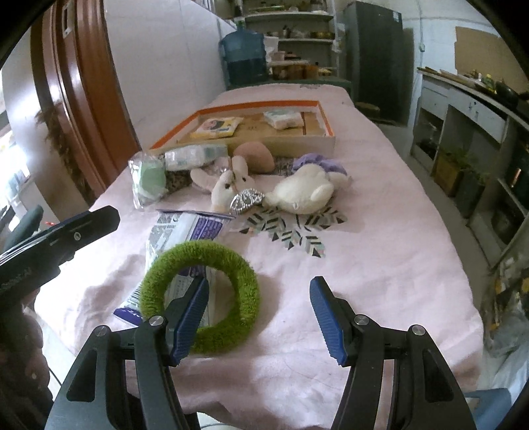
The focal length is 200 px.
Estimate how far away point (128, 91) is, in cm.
31.1
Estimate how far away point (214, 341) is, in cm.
10.7
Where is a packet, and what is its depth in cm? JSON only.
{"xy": [185, 228], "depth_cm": 15.5}
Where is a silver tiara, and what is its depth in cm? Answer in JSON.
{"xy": [246, 198], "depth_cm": 17.6}
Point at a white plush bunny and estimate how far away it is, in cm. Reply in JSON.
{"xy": [304, 192], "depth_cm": 16.3}
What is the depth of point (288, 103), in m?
0.406
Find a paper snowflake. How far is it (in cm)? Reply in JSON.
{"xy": [291, 232], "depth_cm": 18.2}
